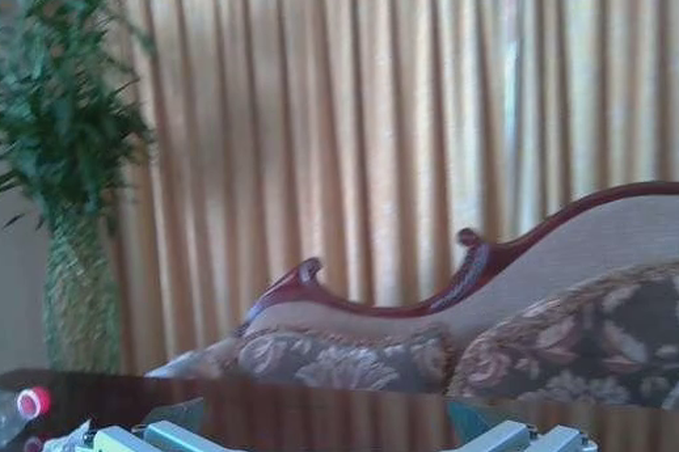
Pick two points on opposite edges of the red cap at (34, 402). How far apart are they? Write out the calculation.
Actual size ≈ 3.5 cm
Opposite edges: (17, 402), (50, 402)
Size in pixels = 50 - 17 = 33 px
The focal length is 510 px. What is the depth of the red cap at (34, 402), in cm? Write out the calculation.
Depth = focal length × actual size / size in pixels = 510 × 3.5 / 33 = 54.1 cm
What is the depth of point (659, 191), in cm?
148.7
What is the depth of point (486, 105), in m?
2.098
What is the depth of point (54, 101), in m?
1.831
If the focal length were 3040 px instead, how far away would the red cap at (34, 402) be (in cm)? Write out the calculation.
Depth = focal length × actual size / size in pixels = 3040 × 3.5 / 33 = 322.4 cm
